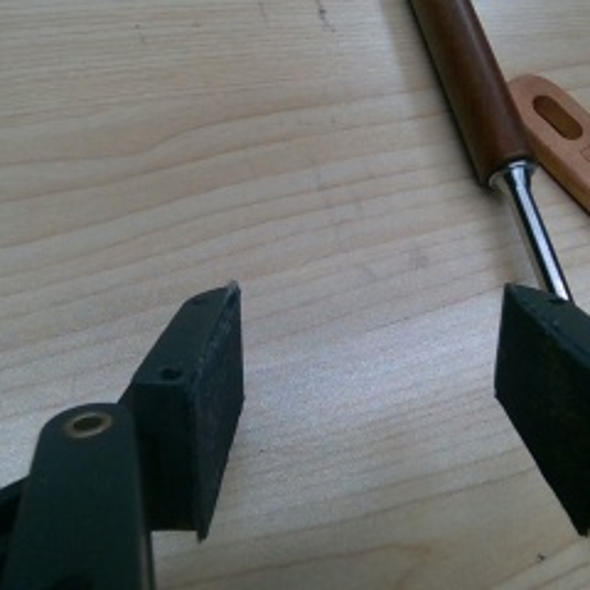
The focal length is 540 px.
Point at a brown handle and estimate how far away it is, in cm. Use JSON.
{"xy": [478, 72], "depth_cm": 16.7}
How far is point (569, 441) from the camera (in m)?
0.078
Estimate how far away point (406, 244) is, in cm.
15.6
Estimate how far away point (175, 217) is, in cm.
14.9
